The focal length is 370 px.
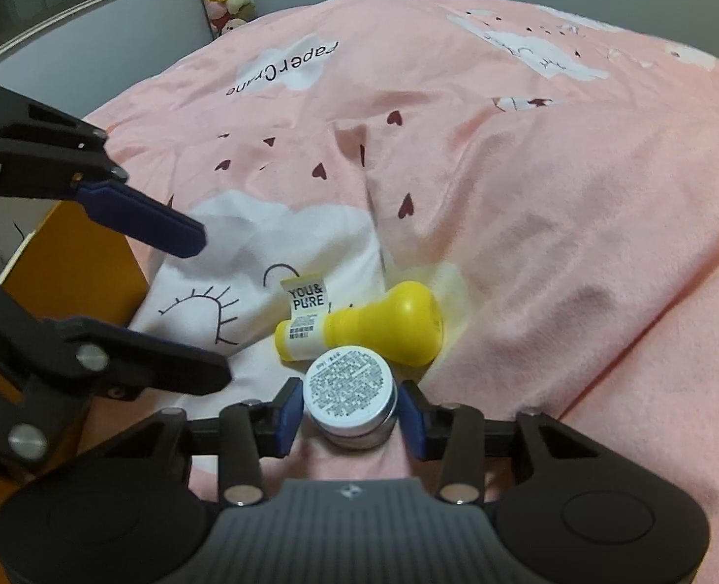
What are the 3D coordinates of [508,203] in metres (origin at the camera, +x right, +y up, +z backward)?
(0.064, 0.038, -0.147)

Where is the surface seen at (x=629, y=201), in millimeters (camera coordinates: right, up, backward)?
(100, 34, -107)

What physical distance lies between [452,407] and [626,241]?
0.083m

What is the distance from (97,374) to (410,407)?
0.088 metres

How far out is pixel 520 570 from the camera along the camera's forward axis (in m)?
0.036

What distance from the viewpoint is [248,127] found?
334 millimetres

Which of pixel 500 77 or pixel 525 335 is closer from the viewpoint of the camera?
pixel 525 335

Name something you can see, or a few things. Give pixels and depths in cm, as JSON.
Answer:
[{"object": "jar", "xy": [351, 388], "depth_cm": 13.0}, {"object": "orange-brown cabinet", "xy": [87, 275], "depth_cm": 16.8}]

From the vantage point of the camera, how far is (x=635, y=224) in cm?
10.2

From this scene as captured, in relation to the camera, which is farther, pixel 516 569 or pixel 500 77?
pixel 500 77

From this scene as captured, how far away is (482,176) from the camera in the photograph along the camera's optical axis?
0.165 metres

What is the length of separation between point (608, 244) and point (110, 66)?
1752 millimetres

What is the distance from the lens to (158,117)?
397 millimetres

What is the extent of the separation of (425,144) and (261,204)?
10.2 cm

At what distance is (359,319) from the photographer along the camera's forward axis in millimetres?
168

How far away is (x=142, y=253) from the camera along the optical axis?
0.755 ft

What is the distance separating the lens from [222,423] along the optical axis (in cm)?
8.3

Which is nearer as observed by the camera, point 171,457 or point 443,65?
point 171,457
